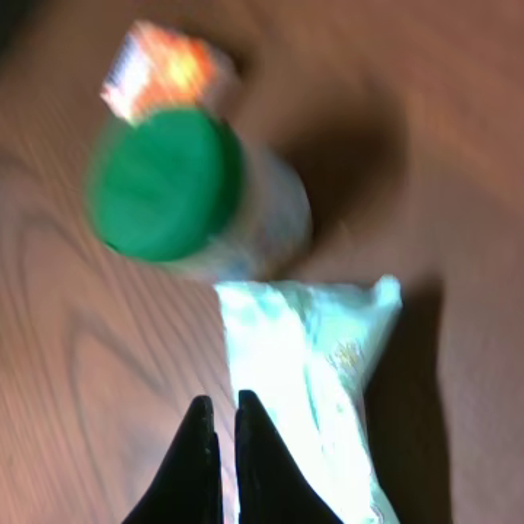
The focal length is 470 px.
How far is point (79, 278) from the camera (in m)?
0.321
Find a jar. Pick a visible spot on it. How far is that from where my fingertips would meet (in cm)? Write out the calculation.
Where the fingertips would meet: pixel (213, 433), depth ≈ 9.5 cm
Jar: pixel (197, 197), depth ≈ 16.3 cm
Forward = object depth - fingertip depth = 16.3 - 9.5 = 6.8 cm
Right of the fingertips ≈ -0.6 cm
Down from the fingertips ≈ -5.6 cm
Total distance = sqrt(forward^2 + right^2 + down^2) = sqrt(6.8^2 + (-0.6)^2 + (-5.6)^2) = 8.8 cm
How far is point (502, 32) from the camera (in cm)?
18.8
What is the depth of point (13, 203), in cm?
39.2
